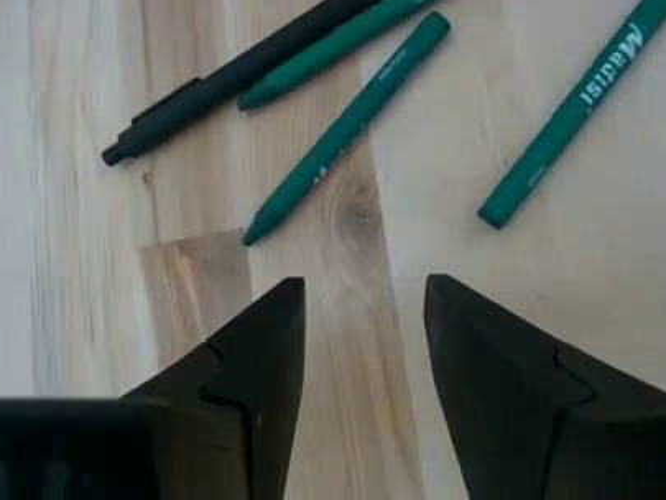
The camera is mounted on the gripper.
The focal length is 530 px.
Q: Would a person carrying the green pen at x=661, y=0 over to the black pen at x=186, y=106 have to move it toward the right or the left side of the photo?
a) left
b) right
A: a
Q: quick one: in the image, would the black pen at x=186, y=106 go down or up to get to the green pen at x=661, y=0?
a) up
b) down
A: a
